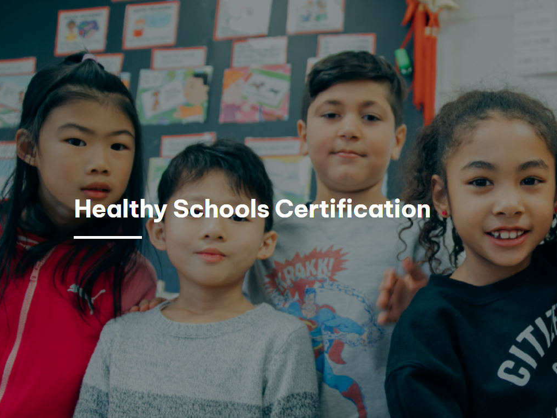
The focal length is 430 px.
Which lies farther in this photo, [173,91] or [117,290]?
[173,91]

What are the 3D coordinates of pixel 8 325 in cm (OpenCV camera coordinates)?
(-51, 22, 82)

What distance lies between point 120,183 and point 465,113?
0.68 metres

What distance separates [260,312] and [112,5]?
1.37 metres

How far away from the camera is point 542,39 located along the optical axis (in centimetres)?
125

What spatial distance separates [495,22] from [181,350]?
129cm

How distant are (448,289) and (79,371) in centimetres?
69

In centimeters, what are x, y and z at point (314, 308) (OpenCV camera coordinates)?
(8, 21, 90)

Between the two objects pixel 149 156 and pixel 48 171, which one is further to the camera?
pixel 149 156

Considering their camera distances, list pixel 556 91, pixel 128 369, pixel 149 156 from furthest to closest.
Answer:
pixel 149 156 → pixel 556 91 → pixel 128 369

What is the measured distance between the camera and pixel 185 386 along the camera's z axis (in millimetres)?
734

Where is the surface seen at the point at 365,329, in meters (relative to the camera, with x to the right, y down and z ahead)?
(0.17, 0.24, 0.86)

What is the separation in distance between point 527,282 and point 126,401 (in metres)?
0.70

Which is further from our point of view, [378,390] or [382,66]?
[382,66]

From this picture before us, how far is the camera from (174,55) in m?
1.53

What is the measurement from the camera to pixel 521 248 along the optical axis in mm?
667

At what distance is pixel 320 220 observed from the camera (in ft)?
3.29

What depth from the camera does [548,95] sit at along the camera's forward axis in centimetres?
123

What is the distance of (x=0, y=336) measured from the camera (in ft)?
2.66

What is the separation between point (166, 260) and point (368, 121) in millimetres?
818

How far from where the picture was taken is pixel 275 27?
146 centimetres

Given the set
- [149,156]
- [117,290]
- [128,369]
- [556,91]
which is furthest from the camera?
[149,156]

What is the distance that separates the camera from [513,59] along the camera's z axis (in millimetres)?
1278
